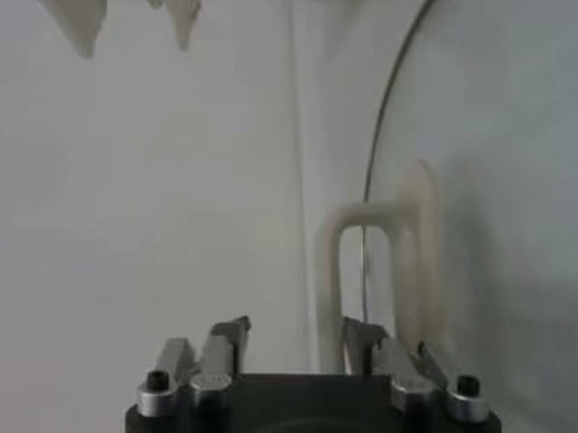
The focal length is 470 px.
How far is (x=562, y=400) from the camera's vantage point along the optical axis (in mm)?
158

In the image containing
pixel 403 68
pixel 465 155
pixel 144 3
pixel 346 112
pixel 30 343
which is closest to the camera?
pixel 465 155

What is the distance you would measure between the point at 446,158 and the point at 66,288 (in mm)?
439

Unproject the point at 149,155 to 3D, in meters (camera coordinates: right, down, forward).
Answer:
(-0.157, -0.069, 0.532)

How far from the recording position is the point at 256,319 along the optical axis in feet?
1.713

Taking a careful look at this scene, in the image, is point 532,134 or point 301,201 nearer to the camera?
point 532,134

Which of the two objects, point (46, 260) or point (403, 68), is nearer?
point (403, 68)

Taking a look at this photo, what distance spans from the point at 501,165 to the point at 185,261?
40.0 centimetres

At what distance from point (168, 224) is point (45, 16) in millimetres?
282

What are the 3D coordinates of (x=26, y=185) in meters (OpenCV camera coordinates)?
(-0.289, -0.034, 0.513)

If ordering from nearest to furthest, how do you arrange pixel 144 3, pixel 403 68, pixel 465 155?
pixel 465 155 < pixel 403 68 < pixel 144 3

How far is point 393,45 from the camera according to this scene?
0.819 feet

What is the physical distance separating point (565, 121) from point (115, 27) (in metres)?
0.526

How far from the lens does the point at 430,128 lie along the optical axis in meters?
0.226

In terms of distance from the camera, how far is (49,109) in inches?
20.70

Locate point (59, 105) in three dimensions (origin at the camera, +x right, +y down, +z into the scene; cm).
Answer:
(-25.9, -12.5, 52.7)

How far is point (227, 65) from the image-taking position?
553 mm

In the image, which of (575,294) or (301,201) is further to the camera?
(301,201)

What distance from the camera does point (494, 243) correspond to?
18.7 cm

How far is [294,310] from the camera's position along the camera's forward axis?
527 millimetres

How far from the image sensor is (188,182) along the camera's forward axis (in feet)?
1.747

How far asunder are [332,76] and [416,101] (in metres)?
0.157

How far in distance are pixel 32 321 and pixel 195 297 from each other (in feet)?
0.575
